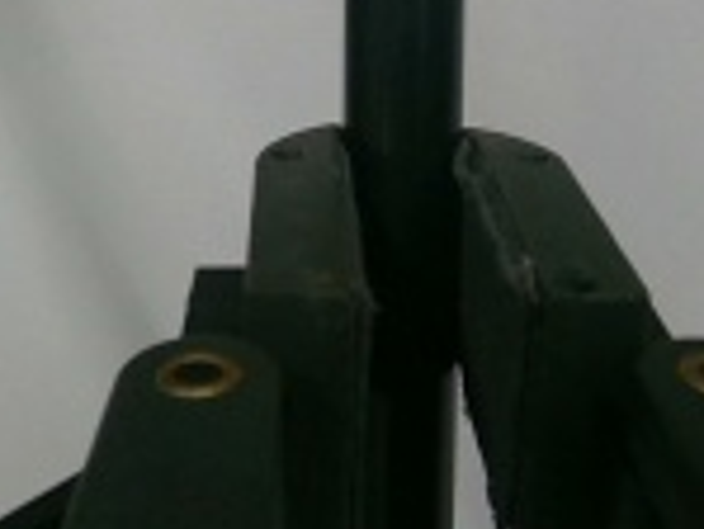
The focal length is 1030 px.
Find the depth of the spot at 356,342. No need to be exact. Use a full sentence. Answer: The spot at 356,342 lies at roughly 0.07 m from the camera.
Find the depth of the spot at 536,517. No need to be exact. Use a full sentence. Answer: The spot at 536,517 lies at roughly 0.07 m from the camera.
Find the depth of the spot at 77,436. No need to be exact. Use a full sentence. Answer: The spot at 77,436 lies at roughly 0.17 m from the camera.
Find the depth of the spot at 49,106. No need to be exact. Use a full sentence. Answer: The spot at 49,106 lies at roughly 0.20 m from the camera.
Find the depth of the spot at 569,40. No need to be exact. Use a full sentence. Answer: The spot at 569,40 lies at roughly 0.20 m from the camera.
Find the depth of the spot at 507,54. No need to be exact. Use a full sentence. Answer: The spot at 507,54 lies at roughly 0.20 m from the camera.
